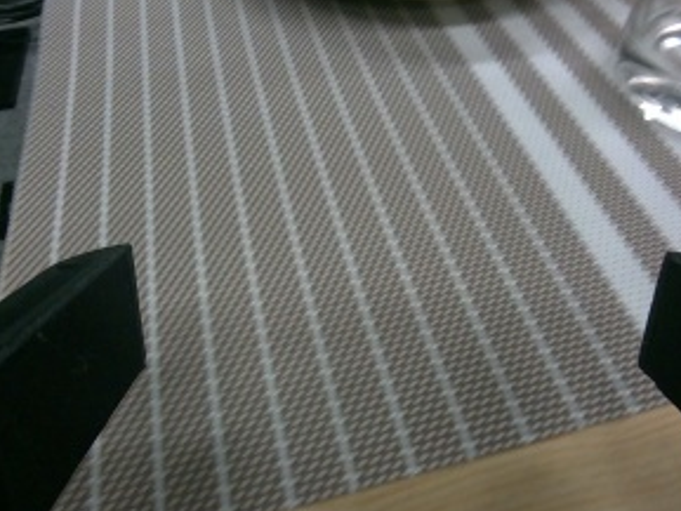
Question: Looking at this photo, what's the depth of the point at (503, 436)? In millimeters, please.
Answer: 109mm.

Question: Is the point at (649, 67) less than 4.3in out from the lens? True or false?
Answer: False.

